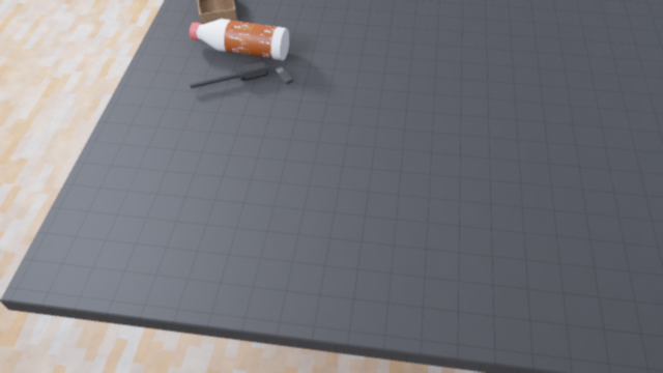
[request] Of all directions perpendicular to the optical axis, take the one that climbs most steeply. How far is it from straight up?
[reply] 51 degrees
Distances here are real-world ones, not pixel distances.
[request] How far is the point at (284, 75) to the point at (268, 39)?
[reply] 2.6 inches
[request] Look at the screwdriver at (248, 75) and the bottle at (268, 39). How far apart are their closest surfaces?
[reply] 0.7 inches
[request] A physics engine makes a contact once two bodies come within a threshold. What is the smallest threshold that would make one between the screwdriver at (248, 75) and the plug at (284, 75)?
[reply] 0.6 inches
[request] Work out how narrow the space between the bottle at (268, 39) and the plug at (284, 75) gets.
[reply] 0.6 inches
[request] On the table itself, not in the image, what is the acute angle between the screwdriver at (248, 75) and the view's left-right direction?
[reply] 19 degrees
